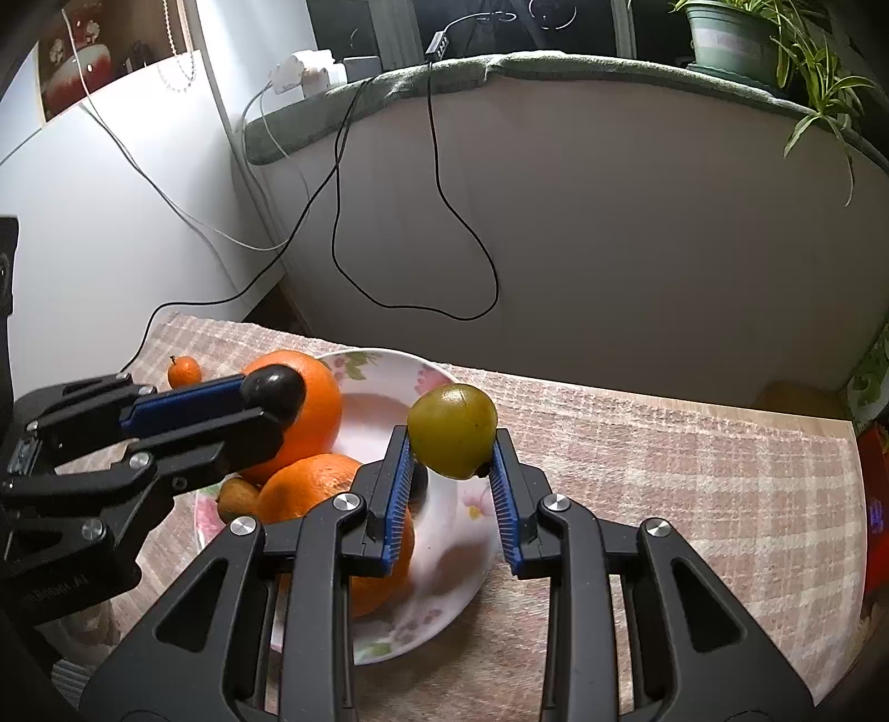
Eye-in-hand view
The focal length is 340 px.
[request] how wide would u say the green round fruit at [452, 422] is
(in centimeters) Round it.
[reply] About 3 centimeters across.
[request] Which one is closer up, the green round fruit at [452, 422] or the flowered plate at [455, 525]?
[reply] the green round fruit
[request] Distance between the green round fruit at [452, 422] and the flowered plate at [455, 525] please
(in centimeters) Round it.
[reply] My estimate is 6 centimeters.
